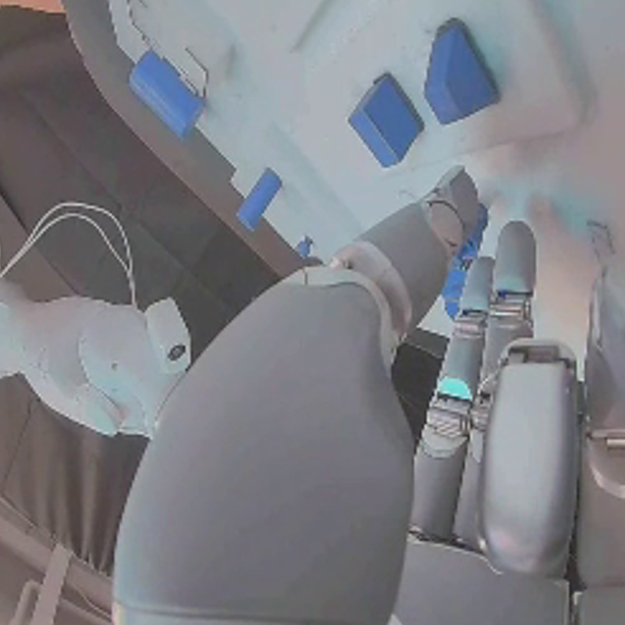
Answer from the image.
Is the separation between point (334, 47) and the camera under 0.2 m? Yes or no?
yes
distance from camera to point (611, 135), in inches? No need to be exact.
3 in
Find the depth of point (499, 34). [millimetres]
72 mm
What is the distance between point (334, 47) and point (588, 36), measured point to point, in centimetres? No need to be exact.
10 cm
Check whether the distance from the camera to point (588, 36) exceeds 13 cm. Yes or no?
no
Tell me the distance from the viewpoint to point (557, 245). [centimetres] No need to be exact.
11 cm
